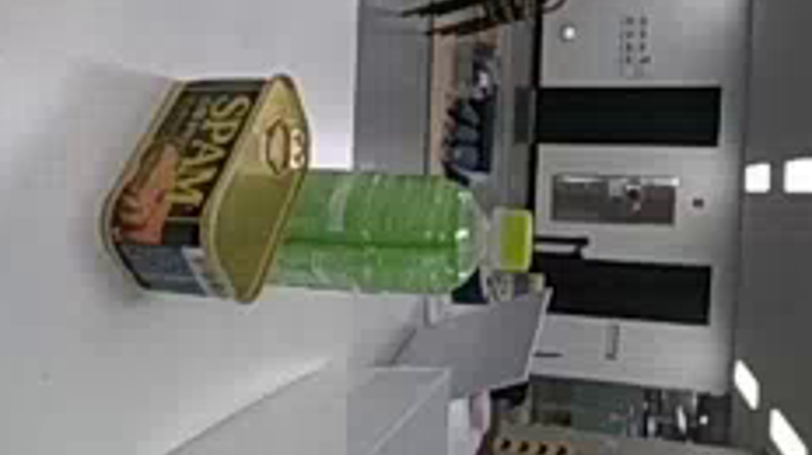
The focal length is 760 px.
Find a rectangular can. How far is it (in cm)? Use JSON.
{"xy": [197, 208], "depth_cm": 28.2}
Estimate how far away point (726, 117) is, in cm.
730.5
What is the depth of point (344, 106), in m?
0.557
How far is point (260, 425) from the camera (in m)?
0.389
